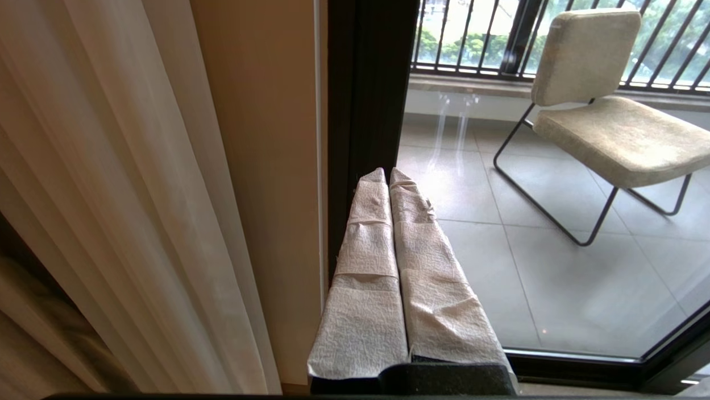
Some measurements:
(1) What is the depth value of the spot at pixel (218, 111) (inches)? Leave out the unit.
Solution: 15.8
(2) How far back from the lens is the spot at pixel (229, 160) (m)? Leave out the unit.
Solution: 0.442
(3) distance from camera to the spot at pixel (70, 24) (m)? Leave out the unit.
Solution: 0.228
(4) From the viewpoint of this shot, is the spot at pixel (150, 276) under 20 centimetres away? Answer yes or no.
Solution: no
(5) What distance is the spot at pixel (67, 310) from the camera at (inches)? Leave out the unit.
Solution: 20.5
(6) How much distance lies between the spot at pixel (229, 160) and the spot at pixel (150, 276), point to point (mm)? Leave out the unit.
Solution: 161
